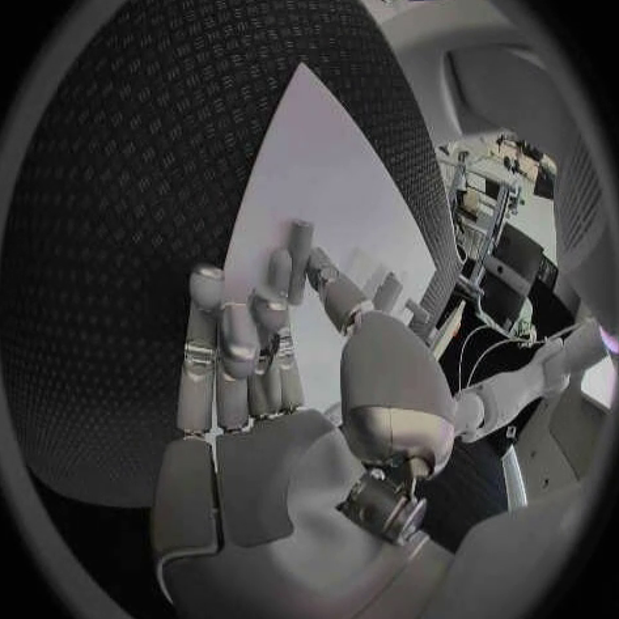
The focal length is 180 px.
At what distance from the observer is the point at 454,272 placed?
1.622ft

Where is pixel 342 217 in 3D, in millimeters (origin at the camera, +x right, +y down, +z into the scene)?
(28, -63, 141)

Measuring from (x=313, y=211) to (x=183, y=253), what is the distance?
0.307ft

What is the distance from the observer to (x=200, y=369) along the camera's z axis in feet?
0.267

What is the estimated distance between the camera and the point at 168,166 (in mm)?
65

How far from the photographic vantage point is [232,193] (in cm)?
9.3

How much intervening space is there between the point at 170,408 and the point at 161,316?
0.290ft

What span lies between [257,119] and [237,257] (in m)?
0.072

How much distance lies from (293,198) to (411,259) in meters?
0.213

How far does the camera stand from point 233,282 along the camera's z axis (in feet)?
0.374

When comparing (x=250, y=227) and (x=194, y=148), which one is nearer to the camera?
(x=194, y=148)

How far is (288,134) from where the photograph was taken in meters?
0.089

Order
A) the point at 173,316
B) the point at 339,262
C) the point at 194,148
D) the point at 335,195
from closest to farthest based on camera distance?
the point at 194,148, the point at 173,316, the point at 335,195, the point at 339,262

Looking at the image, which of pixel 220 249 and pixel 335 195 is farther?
pixel 335 195

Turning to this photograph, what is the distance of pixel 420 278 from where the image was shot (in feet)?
0.973

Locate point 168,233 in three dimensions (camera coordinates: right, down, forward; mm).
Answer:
(-84, -37, 81)

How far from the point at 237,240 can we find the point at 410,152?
0.655 ft

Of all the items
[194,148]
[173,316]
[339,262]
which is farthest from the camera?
[339,262]

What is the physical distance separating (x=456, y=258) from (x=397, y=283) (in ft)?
1.516

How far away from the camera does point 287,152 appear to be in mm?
94

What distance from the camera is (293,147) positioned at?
9.5 cm

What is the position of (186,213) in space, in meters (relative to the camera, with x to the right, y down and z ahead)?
(-0.073, -0.046, 0.083)

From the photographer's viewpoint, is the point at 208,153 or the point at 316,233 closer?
the point at 208,153
